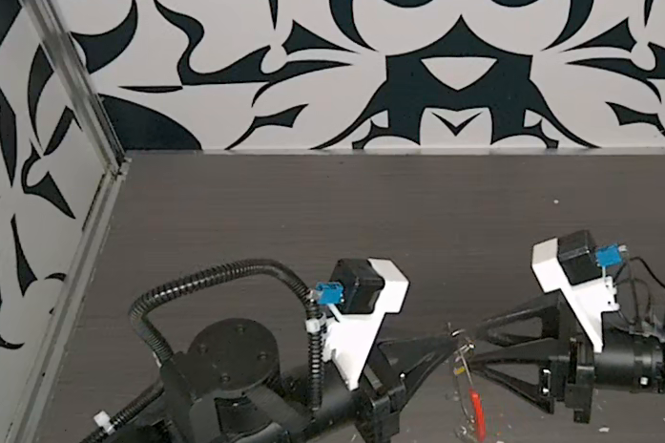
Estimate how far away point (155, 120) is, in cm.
121.4
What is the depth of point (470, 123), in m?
1.231
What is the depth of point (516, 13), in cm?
107.6
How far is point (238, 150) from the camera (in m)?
1.266
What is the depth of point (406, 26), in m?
1.094
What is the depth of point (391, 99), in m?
1.192
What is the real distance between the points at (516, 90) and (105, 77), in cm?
66.1
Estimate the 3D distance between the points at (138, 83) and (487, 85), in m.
0.566
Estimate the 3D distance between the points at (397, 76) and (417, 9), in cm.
12.3
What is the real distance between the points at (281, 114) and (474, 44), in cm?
34.4
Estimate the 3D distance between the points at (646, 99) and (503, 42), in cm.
27.2
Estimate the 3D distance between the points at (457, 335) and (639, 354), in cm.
14.6
